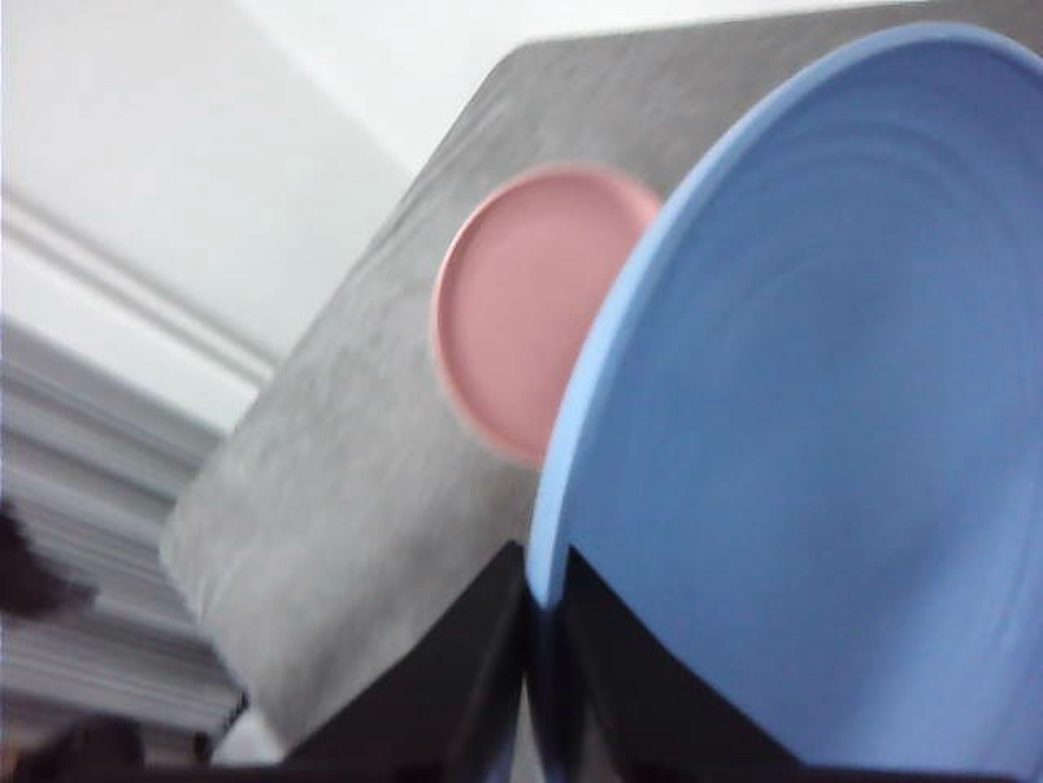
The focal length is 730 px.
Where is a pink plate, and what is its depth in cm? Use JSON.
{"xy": [533, 260], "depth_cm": 48.7}
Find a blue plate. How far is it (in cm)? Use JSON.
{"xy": [794, 465], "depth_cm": 16.5}
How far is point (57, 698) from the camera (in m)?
1.53
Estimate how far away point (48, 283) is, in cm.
130.7
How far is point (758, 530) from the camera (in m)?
0.16
